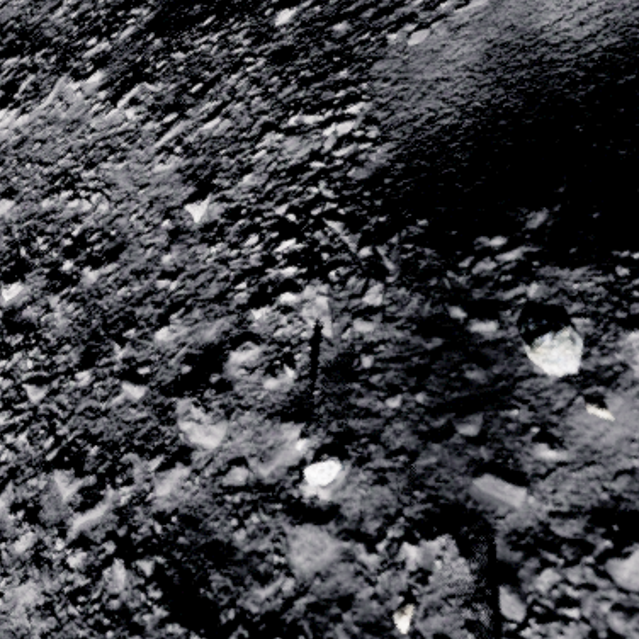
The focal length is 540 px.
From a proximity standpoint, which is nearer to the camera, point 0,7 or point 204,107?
point 204,107

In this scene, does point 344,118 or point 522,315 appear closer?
point 522,315

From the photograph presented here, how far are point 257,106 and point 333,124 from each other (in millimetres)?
234

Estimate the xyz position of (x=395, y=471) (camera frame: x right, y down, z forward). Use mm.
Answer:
(96, 180, 700)

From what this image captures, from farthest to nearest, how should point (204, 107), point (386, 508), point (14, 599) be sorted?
point (204, 107), point (14, 599), point (386, 508)

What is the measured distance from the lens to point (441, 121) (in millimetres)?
842

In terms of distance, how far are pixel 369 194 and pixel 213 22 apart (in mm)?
825

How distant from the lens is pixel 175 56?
1382mm

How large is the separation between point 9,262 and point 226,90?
2.49 ft

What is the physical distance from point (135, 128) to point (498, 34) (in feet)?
3.09

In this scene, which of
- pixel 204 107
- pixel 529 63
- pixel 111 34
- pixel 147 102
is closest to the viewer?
pixel 529 63

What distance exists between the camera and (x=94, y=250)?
128 cm

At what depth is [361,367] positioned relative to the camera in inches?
30.8

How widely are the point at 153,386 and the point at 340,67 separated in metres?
0.70

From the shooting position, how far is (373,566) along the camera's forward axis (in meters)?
0.68

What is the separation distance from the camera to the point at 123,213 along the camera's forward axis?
49.9 inches

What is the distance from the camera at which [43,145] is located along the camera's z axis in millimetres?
1638

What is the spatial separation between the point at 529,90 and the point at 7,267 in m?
1.36

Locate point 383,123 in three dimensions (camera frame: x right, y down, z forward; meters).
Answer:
(0.11, -0.35, 0.91)

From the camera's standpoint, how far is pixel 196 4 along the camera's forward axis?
1433mm

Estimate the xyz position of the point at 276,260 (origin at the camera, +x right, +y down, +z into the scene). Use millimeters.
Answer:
(-72, -106, 947)

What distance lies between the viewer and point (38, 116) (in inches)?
68.4

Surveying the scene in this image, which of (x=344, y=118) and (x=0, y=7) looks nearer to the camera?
(x=344, y=118)
